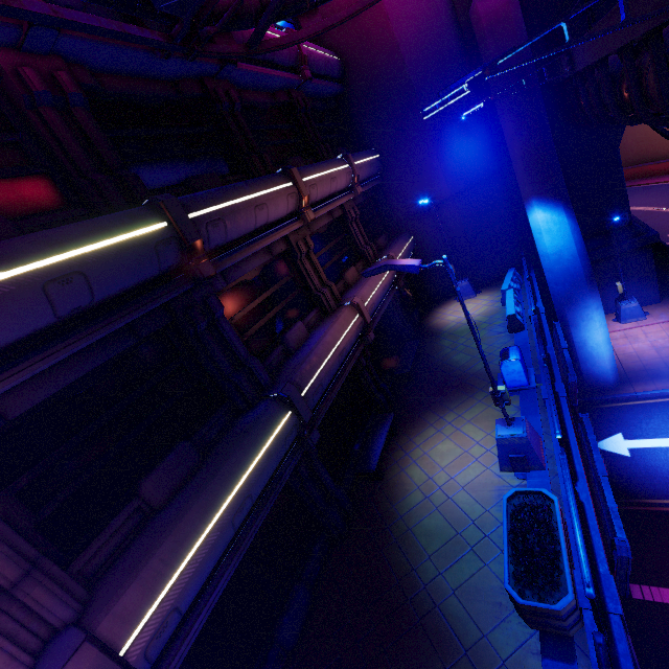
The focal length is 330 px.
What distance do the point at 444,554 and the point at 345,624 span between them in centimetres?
266

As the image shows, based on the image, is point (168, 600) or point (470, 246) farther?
point (470, 246)

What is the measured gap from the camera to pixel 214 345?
7.52 m

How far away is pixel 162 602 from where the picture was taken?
15.7 ft

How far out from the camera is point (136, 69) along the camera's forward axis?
765 centimetres

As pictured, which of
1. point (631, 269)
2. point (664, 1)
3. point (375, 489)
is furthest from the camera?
point (631, 269)

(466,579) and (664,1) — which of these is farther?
(466,579)

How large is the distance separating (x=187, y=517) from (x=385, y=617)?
488cm

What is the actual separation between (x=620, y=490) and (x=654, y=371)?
6.27 meters

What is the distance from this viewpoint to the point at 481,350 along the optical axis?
7738mm

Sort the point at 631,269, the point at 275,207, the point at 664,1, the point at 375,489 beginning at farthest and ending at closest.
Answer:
the point at 631,269 → the point at 375,489 → the point at 275,207 → the point at 664,1

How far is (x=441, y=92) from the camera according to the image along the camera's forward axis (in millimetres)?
5180

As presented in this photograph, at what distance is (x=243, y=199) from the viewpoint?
325 inches

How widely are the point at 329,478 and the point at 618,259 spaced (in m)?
17.8

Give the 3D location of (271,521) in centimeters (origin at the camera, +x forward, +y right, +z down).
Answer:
(818, -155, 456)

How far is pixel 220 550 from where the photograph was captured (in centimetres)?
570

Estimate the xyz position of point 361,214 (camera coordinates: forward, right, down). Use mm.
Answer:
(17188, 1370, -6150)

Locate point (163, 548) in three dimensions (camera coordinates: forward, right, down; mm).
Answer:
(5094, -2603, 3255)

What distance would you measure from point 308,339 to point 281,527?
5107 mm

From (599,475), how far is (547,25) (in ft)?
59.9

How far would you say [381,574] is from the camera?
7.93 m

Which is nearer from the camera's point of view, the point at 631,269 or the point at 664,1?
the point at 664,1

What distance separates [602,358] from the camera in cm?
1396
